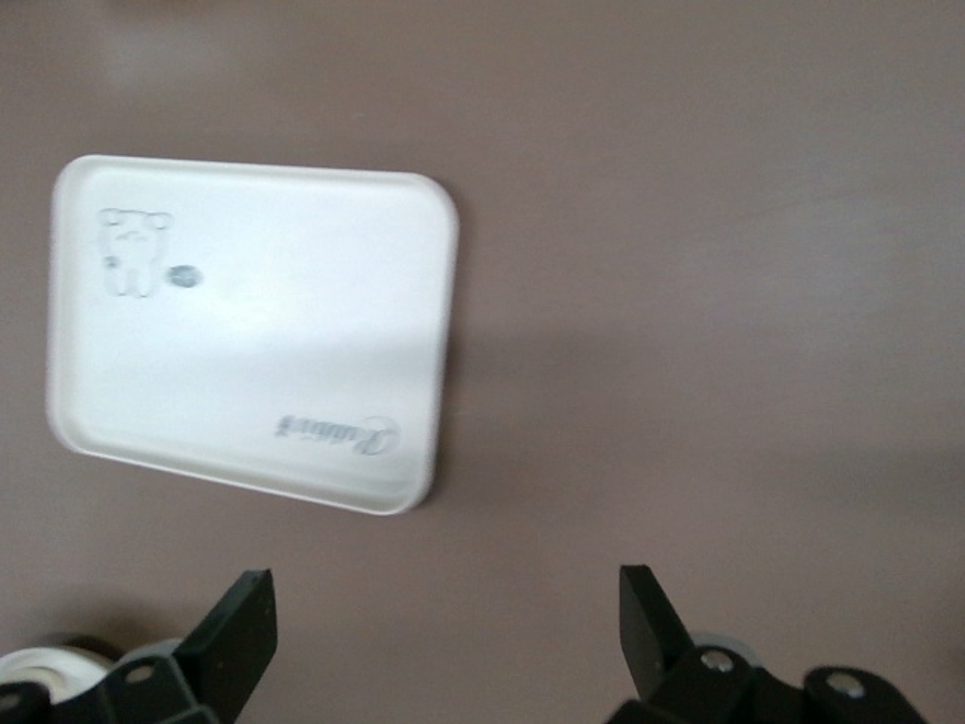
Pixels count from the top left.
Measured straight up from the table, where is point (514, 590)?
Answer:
~0.0 centimetres
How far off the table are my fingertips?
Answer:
~20.9 centimetres
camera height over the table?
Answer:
~36.0 centimetres
